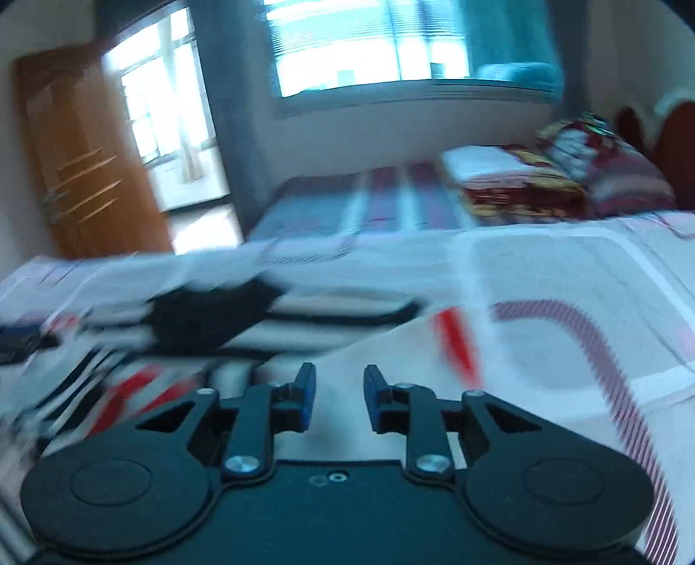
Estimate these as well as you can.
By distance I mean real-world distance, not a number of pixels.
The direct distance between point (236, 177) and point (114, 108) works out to 1.2 metres.
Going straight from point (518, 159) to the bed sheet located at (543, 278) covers 1.1 metres.
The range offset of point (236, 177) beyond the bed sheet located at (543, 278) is 1.3 metres.
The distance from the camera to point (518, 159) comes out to 1.1 metres.
